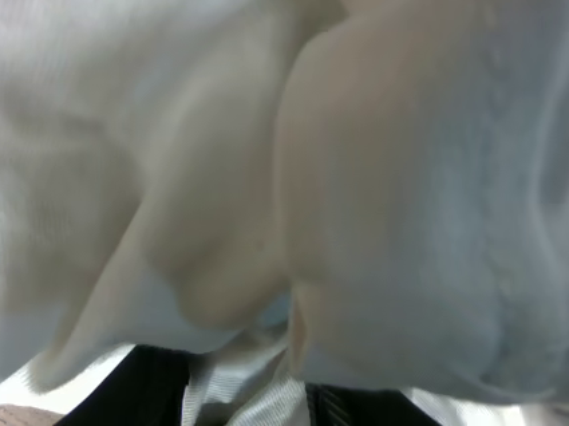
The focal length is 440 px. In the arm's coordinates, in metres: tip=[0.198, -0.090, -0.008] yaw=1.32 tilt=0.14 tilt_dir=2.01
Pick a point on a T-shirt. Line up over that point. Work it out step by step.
T-shirt: pixel (82, 145)
Where the gripper would land: (240, 339)
Offset right in the image ≈ -0.031 m
Offset up in the image ≈ 0.043 m
Image right, in the arm's axes = (cos(yaw), sin(yaw)) = (cos(1.32), sin(1.32)) = (0.248, 0.969)
Image up, in the arm's axes = (-sin(yaw), cos(yaw)) = (-0.969, 0.248)
Move = offset right × image right + offset up × image up = -0.031 × (0.248, 0.969) + 0.043 × (-0.969, 0.248) = (-0.049, -0.019) m
Target = tip + move = (0.198, -0.090) + (-0.049, -0.019) = (0.149, -0.109) m
Length of the move = √((-0.049)² + (-0.019)²) = 0.053 m
Already lined up (within 0.02 m)? 0.053 ≥ 0.02, so no
